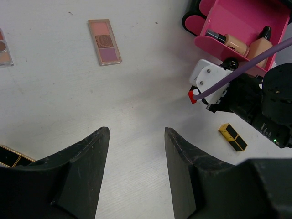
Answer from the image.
can u tell if the tan-pink eyeshadow palette at x=104, y=42 is left or right of gripper
left
Along the approach vector, what's the offset from the TCP to the tan-pink eyeshadow palette at x=104, y=42, in millimetres?
277 mm
The black-and-gold lipstick at x=233, y=137, left or right of the fingertips, and how much, in millimetres?
right by 222 mm
